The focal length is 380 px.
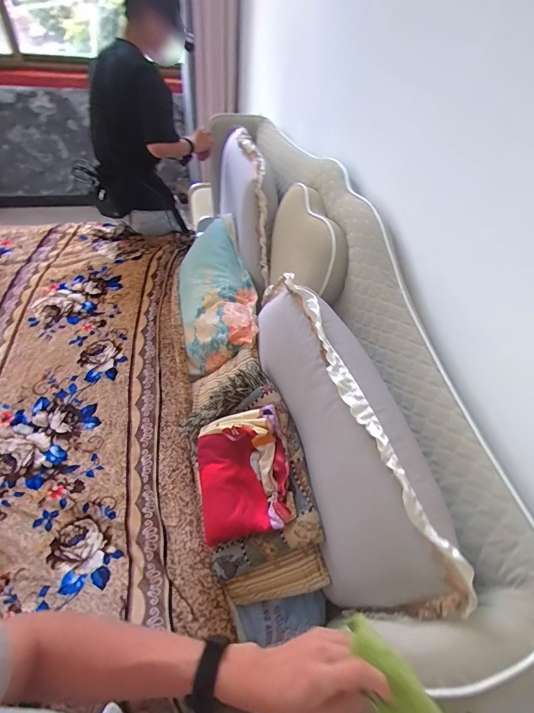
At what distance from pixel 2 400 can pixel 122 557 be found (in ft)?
1.98

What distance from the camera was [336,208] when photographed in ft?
3.60

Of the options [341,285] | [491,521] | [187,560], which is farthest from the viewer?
[341,285]

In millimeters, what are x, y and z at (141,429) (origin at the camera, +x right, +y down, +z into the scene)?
(-374, 217, 1145)

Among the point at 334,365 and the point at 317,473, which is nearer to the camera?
the point at 334,365

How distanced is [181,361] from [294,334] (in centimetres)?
55.6

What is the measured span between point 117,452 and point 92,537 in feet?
0.74

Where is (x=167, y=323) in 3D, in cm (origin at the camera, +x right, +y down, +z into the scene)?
(-36.5, -12.2, 141.5)

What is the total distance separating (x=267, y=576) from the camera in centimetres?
87.9

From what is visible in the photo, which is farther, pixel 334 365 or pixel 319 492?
pixel 319 492

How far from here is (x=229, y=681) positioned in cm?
36.5

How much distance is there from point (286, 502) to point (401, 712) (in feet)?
1.80

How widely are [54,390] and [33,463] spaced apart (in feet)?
0.78

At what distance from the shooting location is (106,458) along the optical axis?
1.09 m

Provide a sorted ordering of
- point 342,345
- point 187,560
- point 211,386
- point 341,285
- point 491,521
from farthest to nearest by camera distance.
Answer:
point 211,386 > point 341,285 > point 187,560 > point 342,345 > point 491,521

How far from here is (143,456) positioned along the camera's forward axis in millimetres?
1094

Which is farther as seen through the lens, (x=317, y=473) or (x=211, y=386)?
(x=211, y=386)

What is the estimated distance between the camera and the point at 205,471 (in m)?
0.96

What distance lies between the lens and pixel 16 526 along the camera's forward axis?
941 mm

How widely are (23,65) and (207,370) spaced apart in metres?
1.53

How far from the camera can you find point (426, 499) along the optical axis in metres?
0.62

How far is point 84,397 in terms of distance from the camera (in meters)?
1.20

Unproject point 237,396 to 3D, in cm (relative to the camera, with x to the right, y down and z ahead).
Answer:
(-7.6, 10.5, 100.8)
